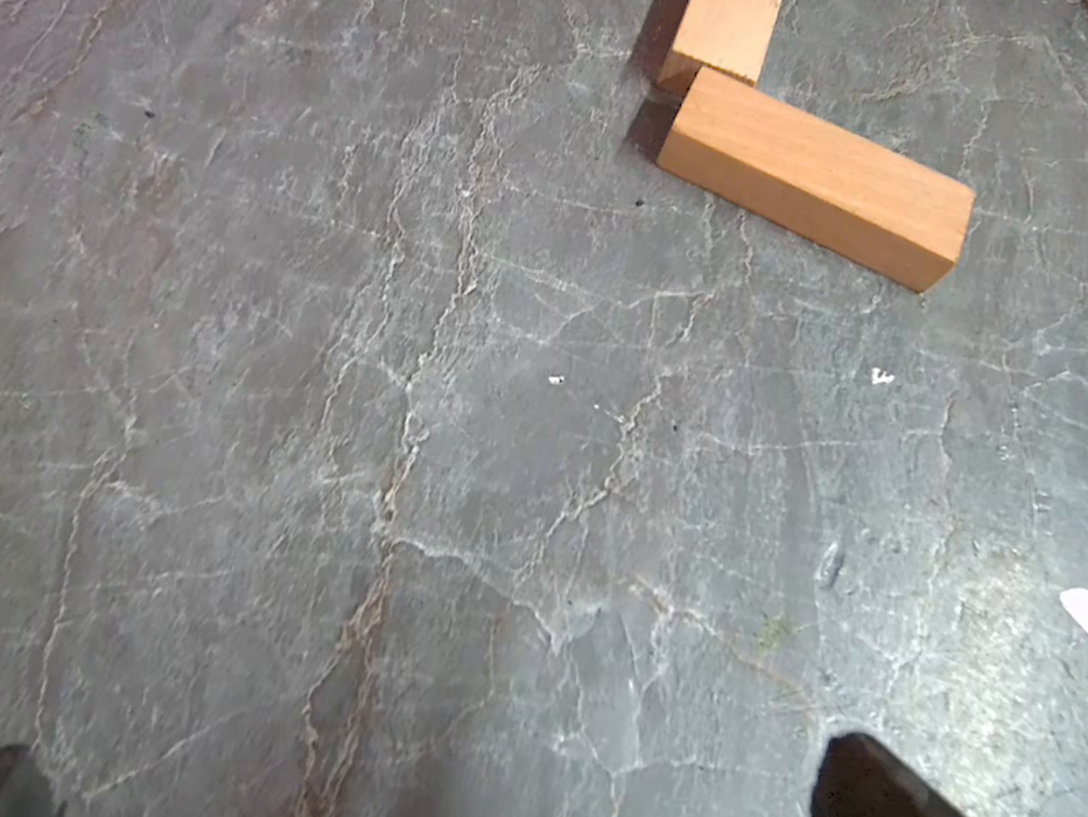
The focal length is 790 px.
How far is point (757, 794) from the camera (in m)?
0.153
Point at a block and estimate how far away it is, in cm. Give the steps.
Position in the image: (758, 151)
Endpoints: (677, 115), (962, 247)
Apparent span = √((962 − 677)² + (247 − 115)²) = 314 px
Physical span ≈ 7.6 cm
Depth = focal length × physical span / apparent span = 790 × 7.6 / 314 = 19.1 cm
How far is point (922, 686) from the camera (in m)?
0.163
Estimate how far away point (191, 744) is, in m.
0.151
